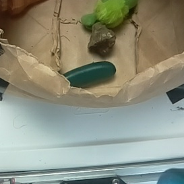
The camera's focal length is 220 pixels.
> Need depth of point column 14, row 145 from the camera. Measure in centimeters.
approximately 27.9 cm
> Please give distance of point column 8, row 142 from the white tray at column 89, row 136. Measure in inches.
approximately 4.2 in
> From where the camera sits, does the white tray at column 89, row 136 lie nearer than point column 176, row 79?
no
